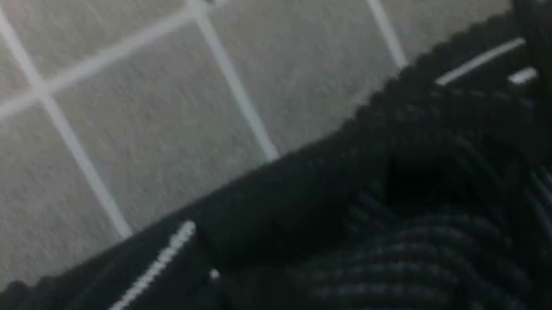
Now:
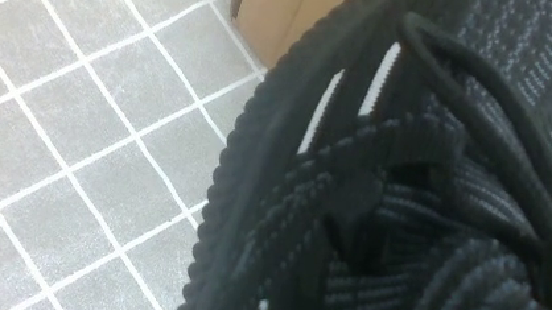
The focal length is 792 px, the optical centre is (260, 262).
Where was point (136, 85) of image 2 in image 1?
out of view
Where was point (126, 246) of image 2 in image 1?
out of view
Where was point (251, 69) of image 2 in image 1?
out of view
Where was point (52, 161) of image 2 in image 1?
out of view
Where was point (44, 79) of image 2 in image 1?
out of view
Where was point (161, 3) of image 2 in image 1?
out of view
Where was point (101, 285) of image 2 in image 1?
out of view
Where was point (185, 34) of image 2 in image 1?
out of view
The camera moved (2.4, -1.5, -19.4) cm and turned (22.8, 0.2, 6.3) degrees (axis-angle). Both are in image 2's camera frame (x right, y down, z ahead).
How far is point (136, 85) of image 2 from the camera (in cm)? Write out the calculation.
In image 1: out of view, so can't triangulate
Depth by eye ~ 41.3 cm
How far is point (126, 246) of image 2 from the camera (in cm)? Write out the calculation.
In image 1: out of view, so can't triangulate
Depth by eye ~ 38.7 cm
